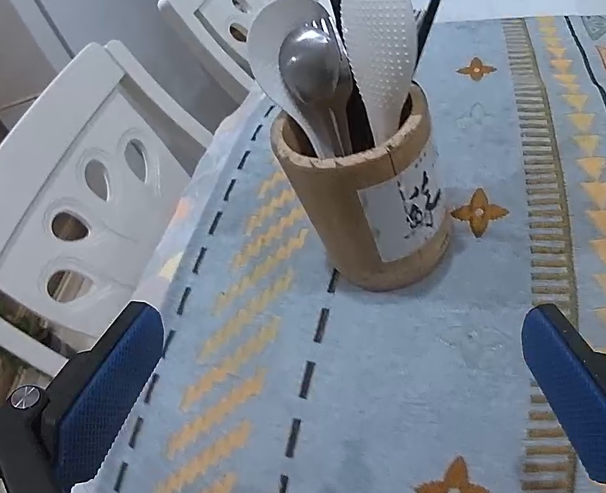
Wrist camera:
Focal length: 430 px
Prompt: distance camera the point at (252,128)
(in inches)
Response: The camera is 18.1 in from the point at (252,128).

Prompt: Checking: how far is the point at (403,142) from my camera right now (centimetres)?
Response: It's roughly 20.4 cm from the lens.

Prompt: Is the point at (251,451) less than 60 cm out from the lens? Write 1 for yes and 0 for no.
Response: 1

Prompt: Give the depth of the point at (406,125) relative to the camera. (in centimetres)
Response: Close to 20.8 cm.

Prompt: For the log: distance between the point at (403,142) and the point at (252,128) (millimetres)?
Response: Straight line: 288 mm.

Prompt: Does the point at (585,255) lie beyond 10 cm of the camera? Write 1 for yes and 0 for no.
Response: 1

